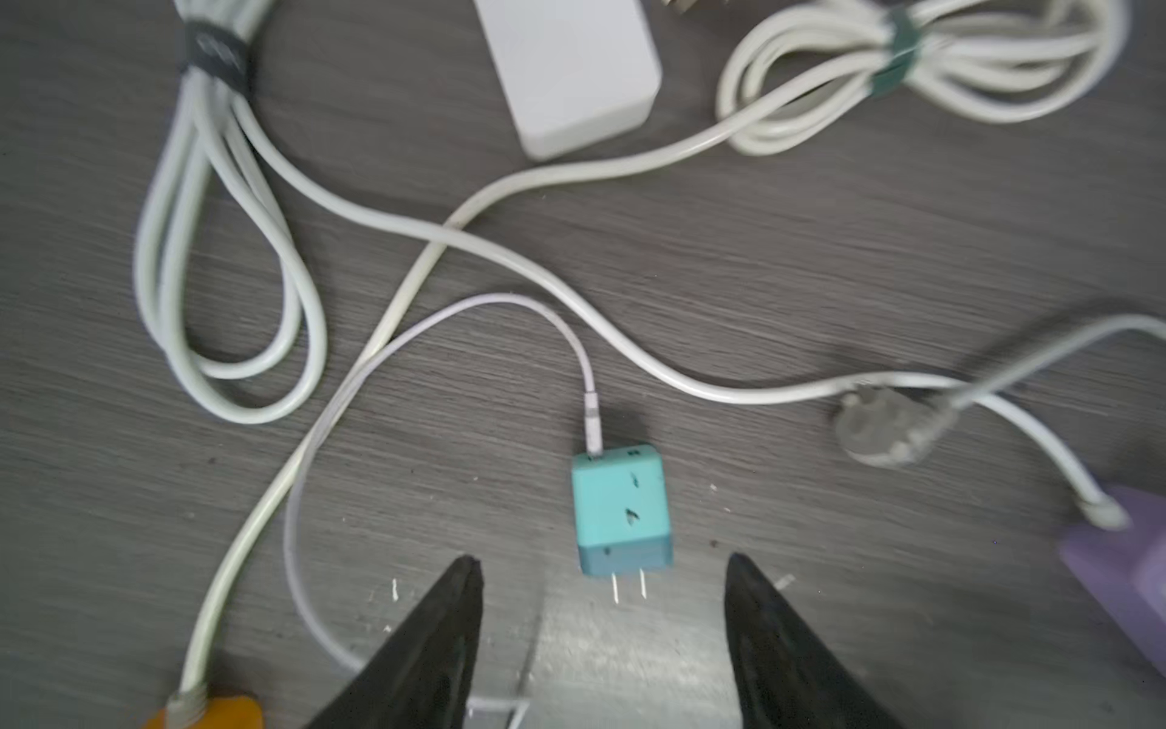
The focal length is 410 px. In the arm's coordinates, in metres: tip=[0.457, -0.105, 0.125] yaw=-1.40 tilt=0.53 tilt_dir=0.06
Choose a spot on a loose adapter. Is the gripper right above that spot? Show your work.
Loose adapter: at (620, 505)
Spot straight below the gripper: (582, 491)
Error right in the picture ≈ 0.016 m
Error up in the picture ≈ -0.005 m
Picture right, in the arm's axes = (cos(yaw), sin(yaw)) = (cos(-1.40), sin(-1.40)) = (0.170, -0.985)
Picture up, in the arm's axes = (-sin(yaw), cos(yaw)) = (0.985, 0.170)
Move = error right × picture right + error up × picture up = 0.016 × (0.170, -0.985) + (-0.005) × (0.985, 0.170) = (-0.002, -0.017) m
New position = tip + move = (0.457, -0.105) + (-0.002, -0.017) = (0.455, -0.122) m
Distance to move = √((-0.002)² + (-0.017)²) = 0.017 m
Lined up (within 0.02 m)? 0.017 < 0.02, so yes
